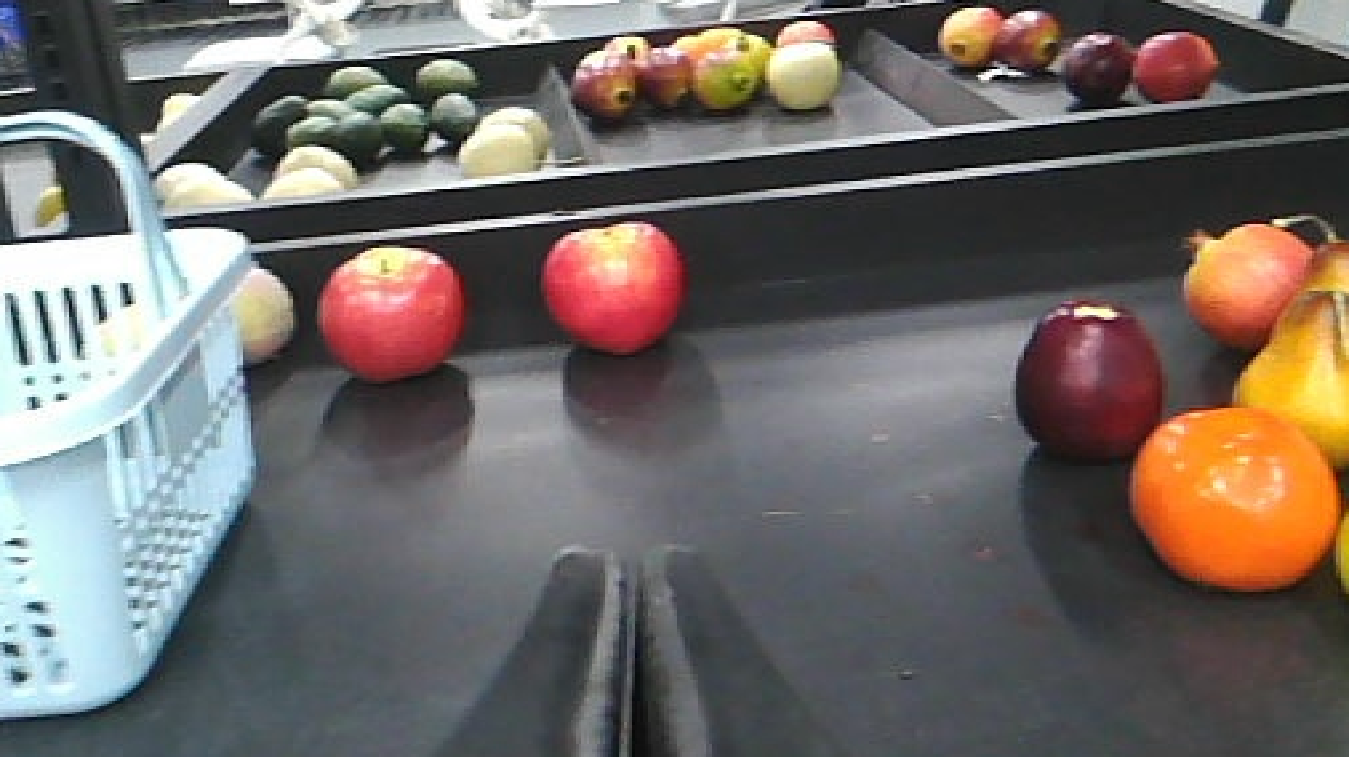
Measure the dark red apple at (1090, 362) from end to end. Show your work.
Physical size ≈ 8.3 cm
Opposite edges: (1090, 302), (1090, 459)
Size in pixels = 459 - 302 = 157 px
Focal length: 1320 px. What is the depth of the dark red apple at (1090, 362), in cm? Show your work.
Depth = focal length * physical size / size in pixels = 1320 * 8.3 / 157 = 69.8 cm
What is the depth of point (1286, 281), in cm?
78.4
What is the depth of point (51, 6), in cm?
97.2
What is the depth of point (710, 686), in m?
0.091
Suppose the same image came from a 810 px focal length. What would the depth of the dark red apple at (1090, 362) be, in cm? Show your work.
Depth = focal length * physical size / size in pixels = 810 * 8.3 / 157 = 42.8 cm
